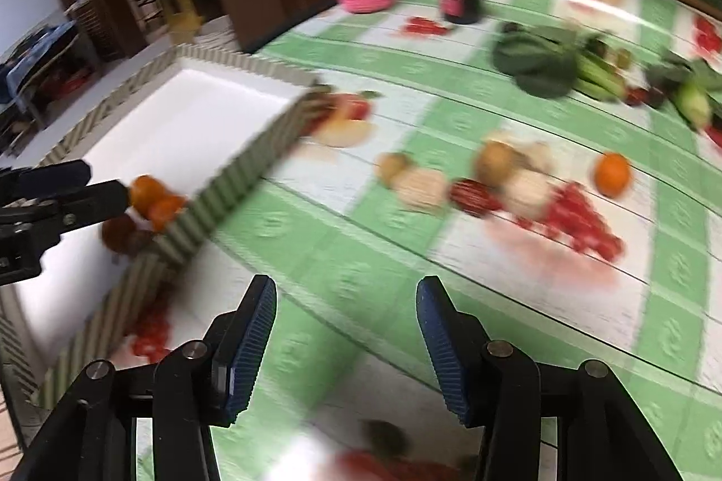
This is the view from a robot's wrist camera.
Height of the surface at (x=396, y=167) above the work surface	1.7 cm.
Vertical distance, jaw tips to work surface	5.0 cm.
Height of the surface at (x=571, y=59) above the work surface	3.5 cm.
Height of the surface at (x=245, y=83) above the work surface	1.6 cm.
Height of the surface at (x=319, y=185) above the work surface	0.0 cm.
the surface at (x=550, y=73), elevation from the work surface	1.7 cm.
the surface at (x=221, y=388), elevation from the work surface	9.7 cm.
